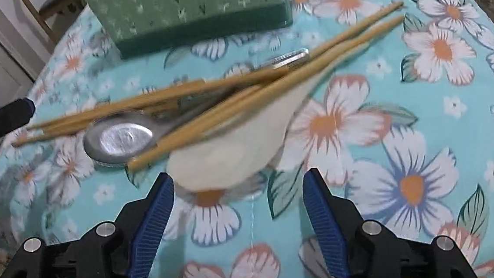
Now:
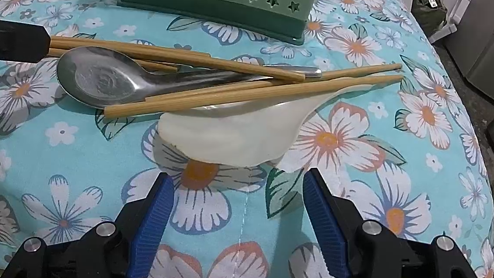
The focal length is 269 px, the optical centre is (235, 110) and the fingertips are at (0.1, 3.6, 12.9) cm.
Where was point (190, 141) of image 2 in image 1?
[197, 169]
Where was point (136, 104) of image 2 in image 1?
[150, 152]
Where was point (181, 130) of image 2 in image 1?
[189, 161]
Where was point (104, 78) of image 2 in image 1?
[124, 136]
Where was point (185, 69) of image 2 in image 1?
[185, 102]
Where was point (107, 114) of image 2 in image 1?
[131, 167]
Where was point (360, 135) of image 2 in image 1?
[359, 106]
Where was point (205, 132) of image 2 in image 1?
[210, 156]
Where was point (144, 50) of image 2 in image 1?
[148, 99]
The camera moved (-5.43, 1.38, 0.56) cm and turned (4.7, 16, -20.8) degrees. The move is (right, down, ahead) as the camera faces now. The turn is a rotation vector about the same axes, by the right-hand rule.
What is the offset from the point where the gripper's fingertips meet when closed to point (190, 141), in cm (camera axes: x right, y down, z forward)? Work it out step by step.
Same point in image 1: (197, 169)
Lens distortion: small
With the camera's turn undone = (197, 169) rotated by (-4.7, -16, 20.8) degrees = (89, 165)
Disparity in x = 89 − 190 = -101 px
Pixels from centre = 89 − 235 = -146 px
Depth = (focal length × move right − pixels from centre × move ahead) / disparity = (269 × (-5.43) − (-146) × 0.56) / (-101) = (-1460.67 − (-81.76)) / (-101) = -1378.91 / (-101) = 13.7 cm
Right of the camera = (x − centre x) × depth / focal length = (190 − 235) × 13.7 / 269 = -2.3 cm
Down from the camera = (y − centre y) × depth / focal length = (141 − 110) × 13.7 / 269 = 1.6 cm
Offset = (right, down, depth) − fingertips = (-2.3, 1.6, 13.7) − (0.1, 3.6, 12.9) = (-2.4, -2.0, 0.8) cm
Would closing now pinch that exact spot? maybe
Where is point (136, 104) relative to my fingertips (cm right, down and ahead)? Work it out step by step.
Same point in image 1: (150, 152)
Lens distortion: small
With the camera's turn undone = (150, 152) rotated by (-4.7, -16, 20.8) degrees = (40, 129)
Disparity in x = 40 − 136 = -96 px
Pixels from centre = 40 − 235 = -195 px
Depth = (focal length × move right − pixels from centre × move ahead) / disparity = (269 × (-5.43) − (-195) × 0.56) / (-96) = (-1460.67 − (-109.2)) / (-96) = -1351.47 / (-96) = 14.1 cm
Right of the camera ≈ -5.5 cm
Down from the camera ≈ -0.3 cm
Offset = (right, down, depth) − fingertips = (-5.5, -0.3, 14.1) − (0.1, 3.6, 12.9) = (-5.6, -3.9, 1.2) cm
Would closing now pinch that exact spot? no
